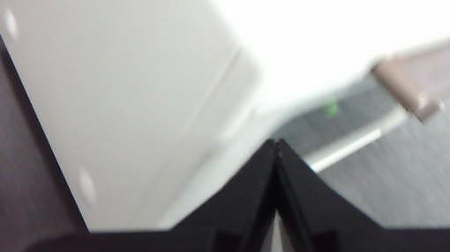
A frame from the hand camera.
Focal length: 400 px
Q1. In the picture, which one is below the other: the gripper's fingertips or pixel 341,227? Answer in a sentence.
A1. Pixel 341,227 appears below the gripper's fingertips in the picture.

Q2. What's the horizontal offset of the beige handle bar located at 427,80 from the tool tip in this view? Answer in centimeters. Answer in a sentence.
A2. The horizontal offset in the image from the tool tip to the beige handle bar located at 427,80 is 7.1 centimeters right.

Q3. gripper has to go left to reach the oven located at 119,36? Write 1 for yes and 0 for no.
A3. 1

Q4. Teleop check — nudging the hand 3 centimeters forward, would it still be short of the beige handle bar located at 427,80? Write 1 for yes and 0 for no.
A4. 1

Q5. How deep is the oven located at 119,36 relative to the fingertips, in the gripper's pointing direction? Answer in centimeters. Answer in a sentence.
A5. Looking down the gripper's axis, the fingertips are behind the oven located at 119,36 by 5.7 centimeters.

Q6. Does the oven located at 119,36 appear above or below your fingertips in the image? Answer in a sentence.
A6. The oven located at 119,36 appears above the fingertips in the image.

